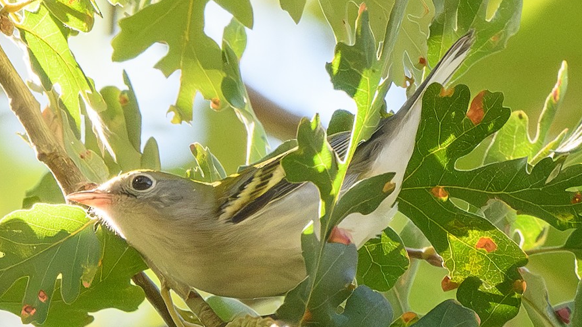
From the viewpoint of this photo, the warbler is 26.8 centimetres away.
